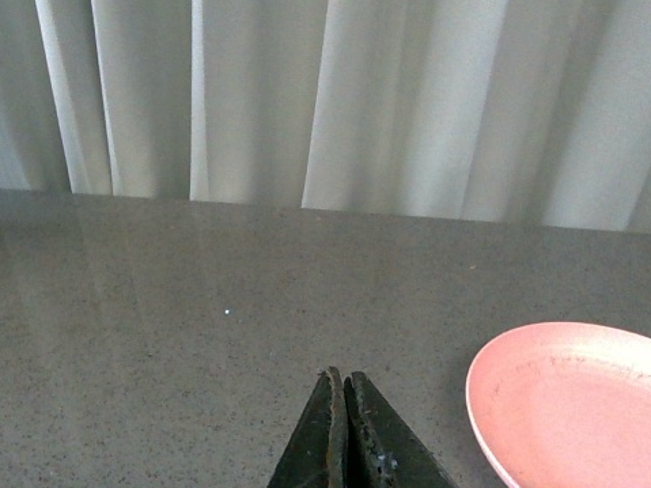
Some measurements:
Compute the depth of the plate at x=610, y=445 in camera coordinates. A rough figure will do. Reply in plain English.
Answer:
Roughly 396 millimeters from the viewpoint.
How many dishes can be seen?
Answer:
Just one
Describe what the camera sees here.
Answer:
A speckled grey-brown surface fills most of the view, with pale curtains hanging behind it. A pink dish is partly in view at the lower right, and the dark tips of a gripper point in from the bottom. The rest of the surface is mostly bare.
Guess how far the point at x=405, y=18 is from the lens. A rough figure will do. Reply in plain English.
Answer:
626 millimeters, roughly.
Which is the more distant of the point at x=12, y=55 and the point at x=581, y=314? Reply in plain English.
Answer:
The point at x=12, y=55, by depth.
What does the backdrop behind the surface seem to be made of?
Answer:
It seems to be made of fabric, hanging in loose folds.
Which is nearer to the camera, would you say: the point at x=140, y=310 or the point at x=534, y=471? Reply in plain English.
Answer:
Should be the point at x=534, y=471.
